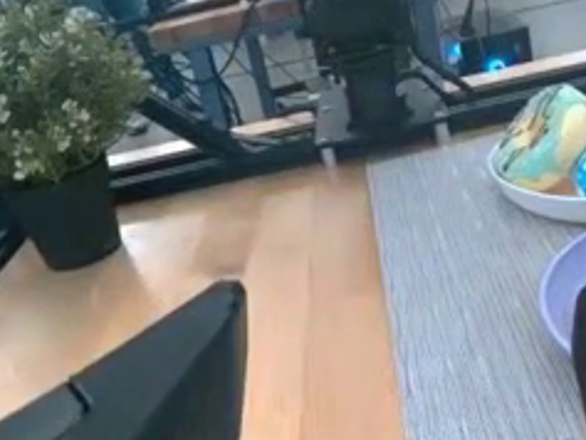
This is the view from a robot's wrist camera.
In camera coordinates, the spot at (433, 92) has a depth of 30 inches.
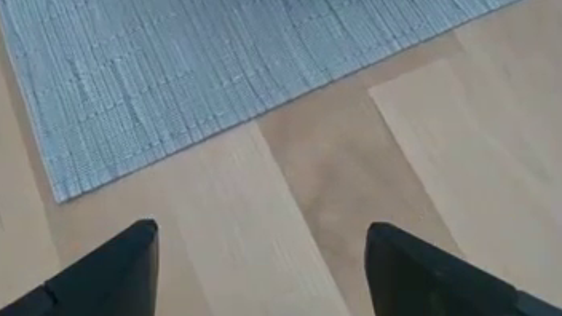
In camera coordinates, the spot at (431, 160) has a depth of 8 inches.
